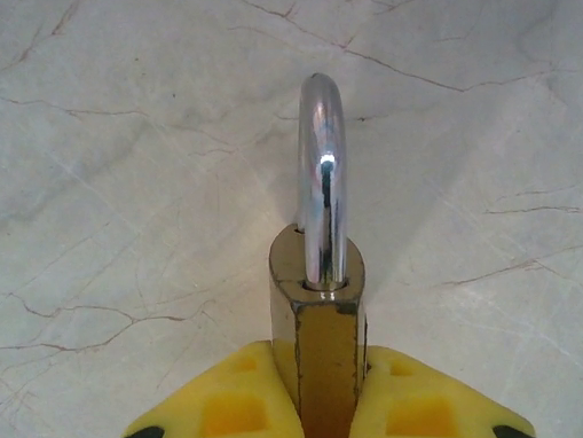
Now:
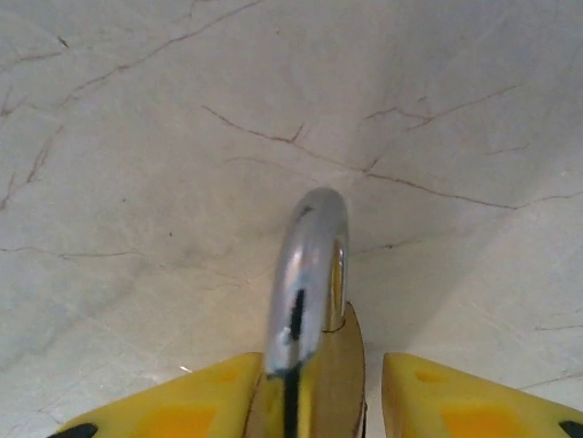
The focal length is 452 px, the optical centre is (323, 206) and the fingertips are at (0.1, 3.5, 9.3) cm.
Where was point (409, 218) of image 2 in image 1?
[378, 93]
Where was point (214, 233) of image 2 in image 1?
[213, 97]
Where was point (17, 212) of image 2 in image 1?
[36, 64]
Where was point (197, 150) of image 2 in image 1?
[207, 18]
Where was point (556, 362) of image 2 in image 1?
[505, 250]
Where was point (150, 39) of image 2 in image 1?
out of view
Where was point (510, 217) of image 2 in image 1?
[458, 98]
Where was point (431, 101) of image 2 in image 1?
out of view
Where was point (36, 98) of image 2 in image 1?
out of view
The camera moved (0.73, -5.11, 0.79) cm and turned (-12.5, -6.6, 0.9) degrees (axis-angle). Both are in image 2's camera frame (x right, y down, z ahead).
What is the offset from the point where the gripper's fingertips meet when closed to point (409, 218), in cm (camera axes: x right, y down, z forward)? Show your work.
Match in image 1: (378, 93)
Lens distortion: small
Without the rotation = (378, 93) rotated by (12.5, 6.6, -0.9) degrees = (436, -25)
Parallax in y = -25 - 218 = -243 px
Pixels from centre = -25 - 206 = -231 px
Depth = (focal length * move down - pixels from centre * move ahead) / parallax = (452 * (-5.11) - (-231) * 0.79) / (-243) = (-2309.72 - (-182.49)) / (-243) = -2127.23 / (-243) = 8.8 cm
Right of the camera = (x - centre x) * depth / focal length = (409 - 323) * 8.8 / 452 = 1.7 cm
Down from the camera = (y - centre y) * depth / focal length = (218 - 206) * 8.8 / 452 = 0.2 cm
From the fingertips = (right, down, depth) - fingertips = (1.7, 0.2, 8.8) - (0.1, 3.5, 9.3) = (1.6, -3.3, -0.5) cm
Would closing now pinch that exact spot? no
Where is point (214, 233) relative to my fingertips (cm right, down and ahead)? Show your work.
Match in image 1: (213, 97)
Lens distortion: small
Without the rotation = (213, 97) rotated by (12.5, 6.6, -0.9) degrees = (258, -10)
Parallax in y = -10 - 233 = -243 px
Pixels from centre = -10 - 206 = -216 px
Depth = (focal length * move down - pixels from centre * move ahead) / parallax = (452 * (-5.11) - (-216) * 0.79) / (-243) = (-2309.72 - (-170.64)) / (-243) = -2139.08 / (-243) = 8.8 cm
Right of the camera = (x - centre x) * depth / focal length = (214 - 323) * 8.8 / 452 = -2.1 cm
Down from the camera = (y - centre y) * depth / focal length = (233 - 206) * 8.8 / 452 = 0.5 cm
From the fingertips = (right, down, depth) - fingertips = (-2.1, 0.5, 8.8) - (0.1, 3.5, 9.3) = (-2.2, -3.0, -0.5) cm
Would closing now pinch that exact spot? no
